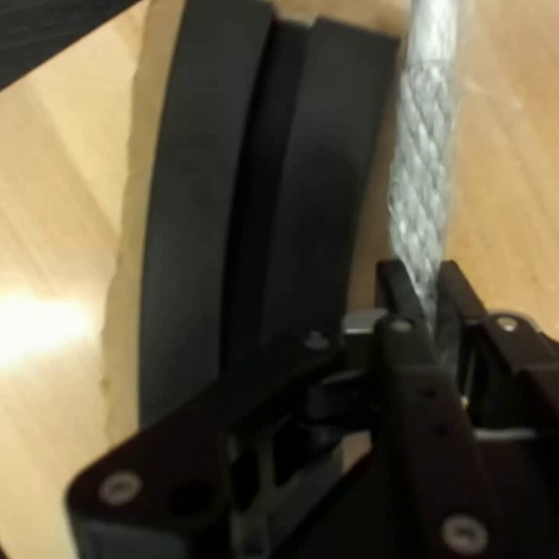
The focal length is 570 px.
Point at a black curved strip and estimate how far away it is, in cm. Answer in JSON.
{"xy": [225, 26], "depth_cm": 17.3}
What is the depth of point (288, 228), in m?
0.18
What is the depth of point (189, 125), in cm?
17.4
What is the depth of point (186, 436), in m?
0.10
